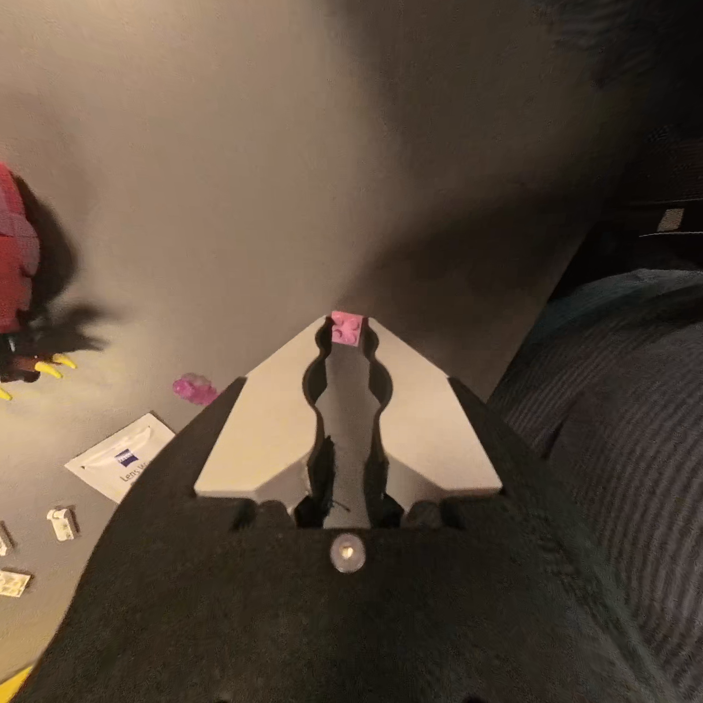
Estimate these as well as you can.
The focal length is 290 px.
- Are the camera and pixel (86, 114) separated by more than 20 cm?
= nope
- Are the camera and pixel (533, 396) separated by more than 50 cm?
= nope
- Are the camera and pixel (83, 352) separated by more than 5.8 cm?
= yep
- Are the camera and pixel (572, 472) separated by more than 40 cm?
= nope
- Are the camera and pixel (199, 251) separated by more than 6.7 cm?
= yep
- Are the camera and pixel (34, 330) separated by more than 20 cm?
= nope
